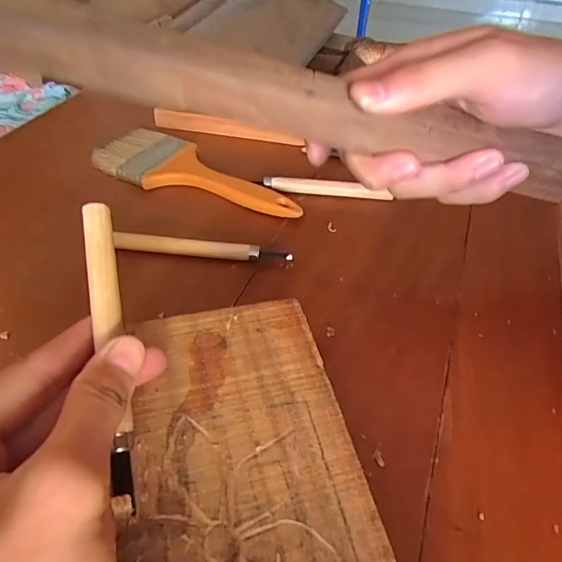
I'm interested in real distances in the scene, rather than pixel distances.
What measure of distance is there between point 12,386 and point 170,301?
16.7cm

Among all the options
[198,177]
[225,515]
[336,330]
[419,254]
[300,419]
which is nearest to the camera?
[225,515]

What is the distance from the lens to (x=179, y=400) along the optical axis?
19.1 centimetres

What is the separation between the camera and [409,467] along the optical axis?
214 mm

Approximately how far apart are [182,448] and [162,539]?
0.106 ft

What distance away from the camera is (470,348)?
0.265 meters

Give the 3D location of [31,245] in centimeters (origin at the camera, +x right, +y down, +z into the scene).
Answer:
(-19.2, -2.7, 33.9)

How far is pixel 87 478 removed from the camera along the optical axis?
0.122 m

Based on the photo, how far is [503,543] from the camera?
19.2 cm

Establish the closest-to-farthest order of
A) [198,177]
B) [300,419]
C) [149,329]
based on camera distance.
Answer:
[300,419]
[149,329]
[198,177]

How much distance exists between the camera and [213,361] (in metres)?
0.205

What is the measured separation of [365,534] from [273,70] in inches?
7.78

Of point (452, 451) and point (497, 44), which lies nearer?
point (497, 44)

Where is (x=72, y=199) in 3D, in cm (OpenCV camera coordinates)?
(-17.0, -6.6, 35.9)

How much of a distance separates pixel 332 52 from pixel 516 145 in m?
1.389

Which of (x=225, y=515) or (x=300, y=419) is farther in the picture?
(x=300, y=419)

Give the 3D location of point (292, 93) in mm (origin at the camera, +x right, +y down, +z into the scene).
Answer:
(5, -87, 204)

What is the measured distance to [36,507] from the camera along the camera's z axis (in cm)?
11.2

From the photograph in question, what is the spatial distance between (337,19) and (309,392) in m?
1.796

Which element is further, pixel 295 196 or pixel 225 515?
pixel 295 196

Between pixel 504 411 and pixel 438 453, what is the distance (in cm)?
5.0

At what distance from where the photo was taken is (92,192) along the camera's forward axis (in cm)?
36.3

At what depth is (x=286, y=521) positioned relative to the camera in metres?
0.159
